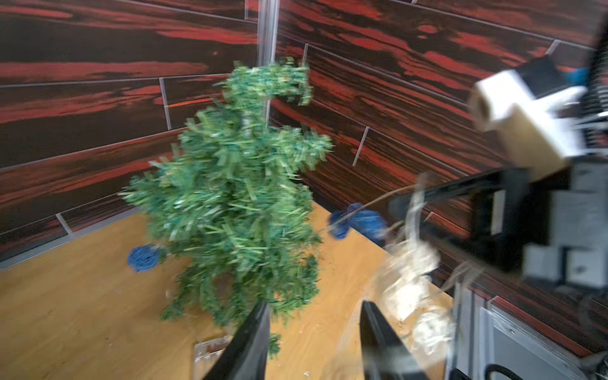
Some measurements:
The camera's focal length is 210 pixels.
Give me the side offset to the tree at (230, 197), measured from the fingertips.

left: 0.083 m

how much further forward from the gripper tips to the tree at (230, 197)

0.132 m

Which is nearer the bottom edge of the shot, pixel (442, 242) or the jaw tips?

the jaw tips

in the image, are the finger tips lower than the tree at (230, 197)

yes

